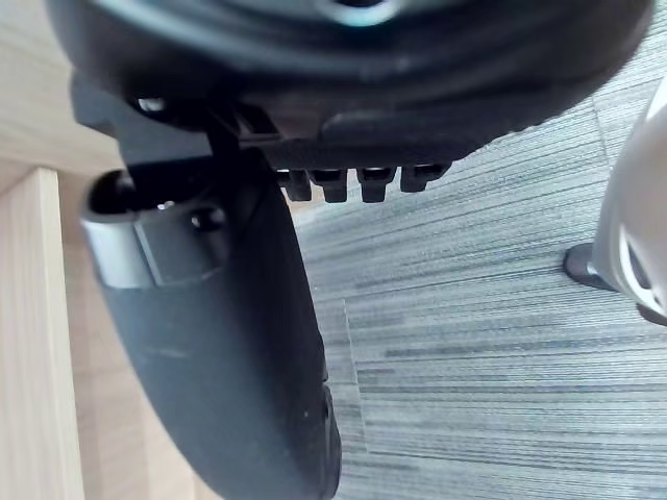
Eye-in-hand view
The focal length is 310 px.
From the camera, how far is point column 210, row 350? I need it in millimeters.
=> About 55 mm
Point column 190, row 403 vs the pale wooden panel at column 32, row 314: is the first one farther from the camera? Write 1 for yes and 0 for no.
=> 0
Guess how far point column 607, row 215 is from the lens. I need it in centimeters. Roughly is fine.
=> About 21 cm
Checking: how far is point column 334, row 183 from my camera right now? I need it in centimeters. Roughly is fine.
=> About 11 cm
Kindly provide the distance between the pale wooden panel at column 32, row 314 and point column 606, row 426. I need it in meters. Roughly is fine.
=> About 0.79 m
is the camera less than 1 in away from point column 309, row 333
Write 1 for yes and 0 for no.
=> 0
